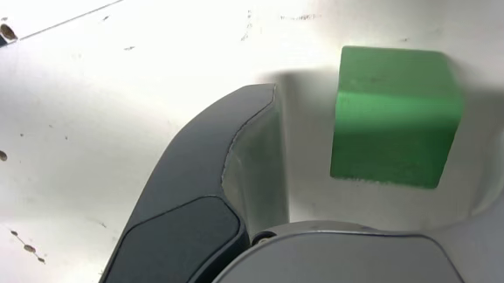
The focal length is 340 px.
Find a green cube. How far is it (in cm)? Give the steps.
Pixel: (398, 102)
Edges: (336, 109), (458, 123)
Size in the image = √((458 − 336)² + (123 − 109)²) = 123 px
True size ≈ 3.8 cm
Distance = focal length × true size ÷ size in the image = 340 × 3.8 ÷ 123 = 10.5 cm
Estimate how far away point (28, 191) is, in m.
0.251
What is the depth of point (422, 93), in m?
0.109
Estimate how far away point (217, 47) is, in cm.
15.6
